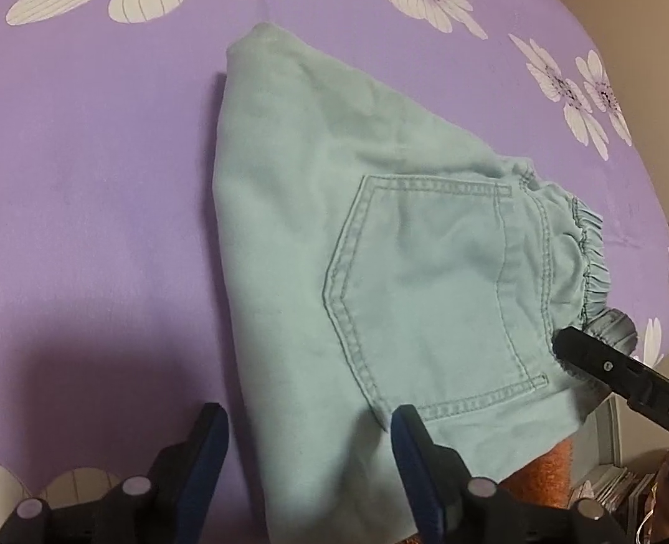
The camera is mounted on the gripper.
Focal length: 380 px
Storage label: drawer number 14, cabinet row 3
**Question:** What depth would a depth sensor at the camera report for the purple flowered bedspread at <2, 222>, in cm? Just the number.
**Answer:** 11.3

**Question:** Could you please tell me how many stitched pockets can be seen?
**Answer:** One stitched pocket can be seen.

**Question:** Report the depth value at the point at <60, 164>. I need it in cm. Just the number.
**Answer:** 13.3

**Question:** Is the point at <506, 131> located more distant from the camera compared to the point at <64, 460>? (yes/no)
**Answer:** Yes

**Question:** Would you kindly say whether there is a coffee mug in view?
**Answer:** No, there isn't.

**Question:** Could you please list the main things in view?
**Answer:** Folded pale green-blue pants, purple flowered fabric, black gripper parts, a fuzzy orange thing

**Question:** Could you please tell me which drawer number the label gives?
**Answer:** Drawer 14

